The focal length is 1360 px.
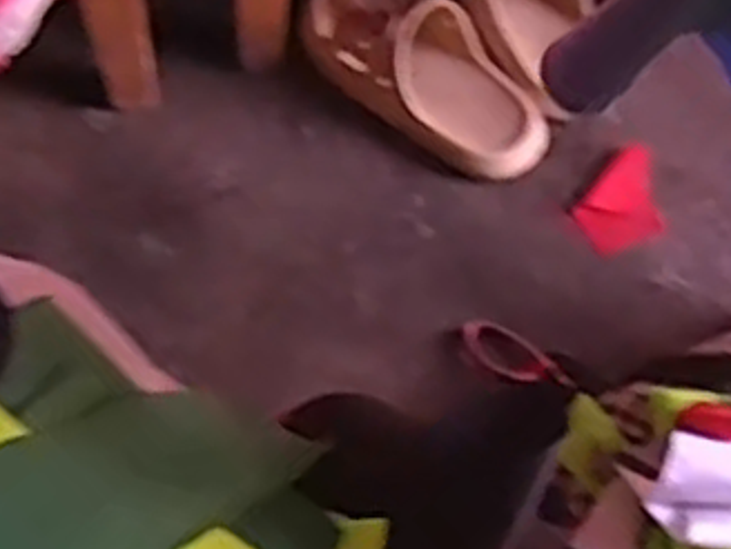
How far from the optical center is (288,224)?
1.004m

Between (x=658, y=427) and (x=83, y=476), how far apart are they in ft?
1.631

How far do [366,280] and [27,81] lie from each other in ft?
1.019

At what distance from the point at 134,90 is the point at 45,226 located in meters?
0.121

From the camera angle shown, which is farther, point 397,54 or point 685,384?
point 397,54

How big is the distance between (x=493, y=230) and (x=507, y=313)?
0.231 ft

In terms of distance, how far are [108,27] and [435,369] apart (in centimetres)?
33.9

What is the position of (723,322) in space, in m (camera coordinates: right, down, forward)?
(0.254, 0.034, 0.965)

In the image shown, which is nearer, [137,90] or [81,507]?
[81,507]

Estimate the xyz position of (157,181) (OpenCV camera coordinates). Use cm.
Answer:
(-15.6, -6.9, 102.3)

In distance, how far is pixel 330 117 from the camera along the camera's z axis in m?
1.076

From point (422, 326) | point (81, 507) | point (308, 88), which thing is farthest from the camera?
point (308, 88)

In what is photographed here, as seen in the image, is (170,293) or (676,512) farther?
(170,293)

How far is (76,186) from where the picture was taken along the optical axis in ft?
3.373

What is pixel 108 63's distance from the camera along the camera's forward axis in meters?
1.006

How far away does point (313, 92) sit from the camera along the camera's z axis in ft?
3.545

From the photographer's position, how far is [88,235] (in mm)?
1007

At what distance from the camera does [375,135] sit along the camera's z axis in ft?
3.512

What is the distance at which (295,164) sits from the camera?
40.92 inches

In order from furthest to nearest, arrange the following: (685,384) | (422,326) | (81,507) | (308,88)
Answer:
(308,88)
(422,326)
(685,384)
(81,507)

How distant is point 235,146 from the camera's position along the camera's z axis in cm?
104.3

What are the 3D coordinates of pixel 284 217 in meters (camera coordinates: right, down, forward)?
(-0.060, -0.042, 1.007)
